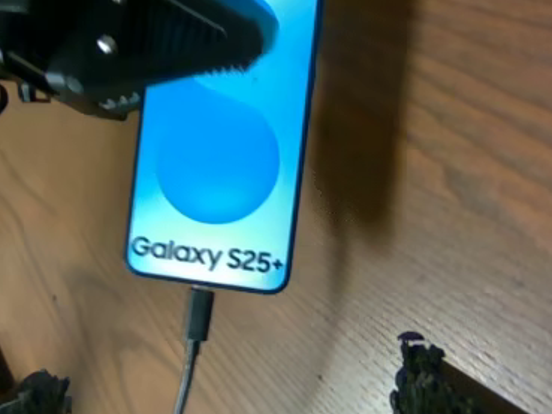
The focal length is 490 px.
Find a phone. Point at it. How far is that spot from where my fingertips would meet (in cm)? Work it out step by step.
Where the fingertips would meet: at (209, 403), depth ≈ 9.5 cm
Phone: at (217, 180), depth ≈ 20.3 cm
Ahead = object depth - fingertip depth = 20.3 - 9.5 = 10.8 cm
Right of the fingertips ≈ 0.3 cm
Down from the fingertips ≈ -5.3 cm
Total distance = √(ahead² + right² + down²) = √(10.8² + 0.3² + (-5.3)²) = 12.0 cm
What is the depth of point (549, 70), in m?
0.184
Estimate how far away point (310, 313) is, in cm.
25.6
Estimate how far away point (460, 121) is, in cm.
20.7
